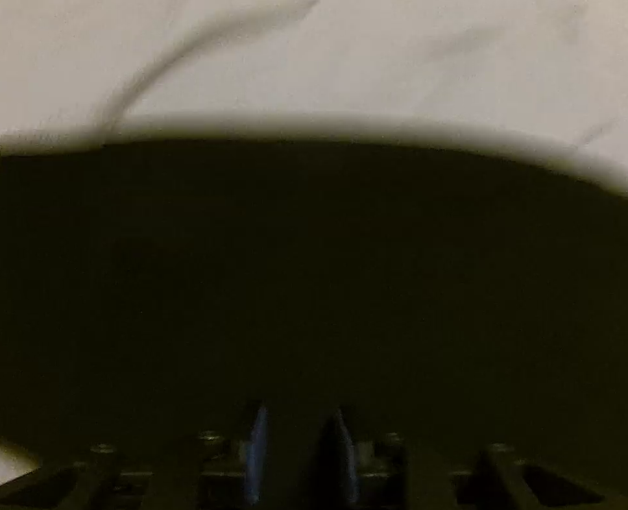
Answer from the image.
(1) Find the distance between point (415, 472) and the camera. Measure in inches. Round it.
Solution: About 3 inches.
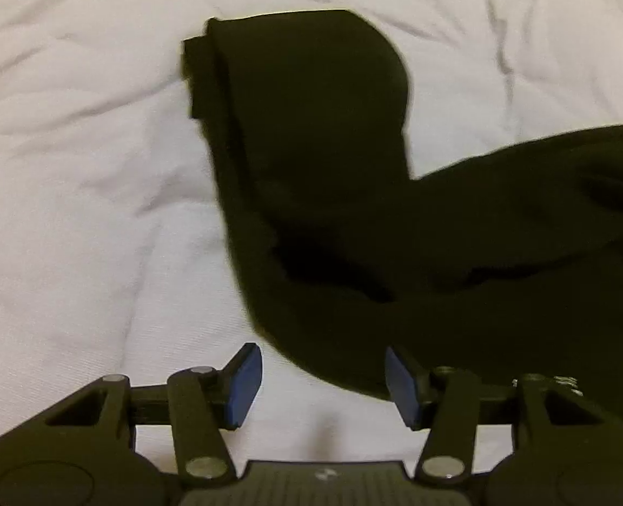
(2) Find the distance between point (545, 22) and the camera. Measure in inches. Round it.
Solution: About 16 inches.
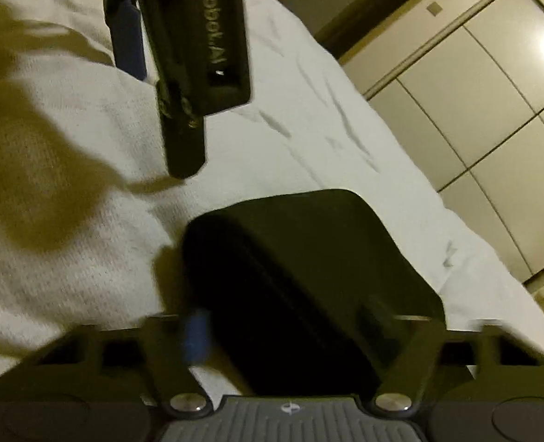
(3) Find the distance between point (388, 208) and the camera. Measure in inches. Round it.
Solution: About 17 inches.
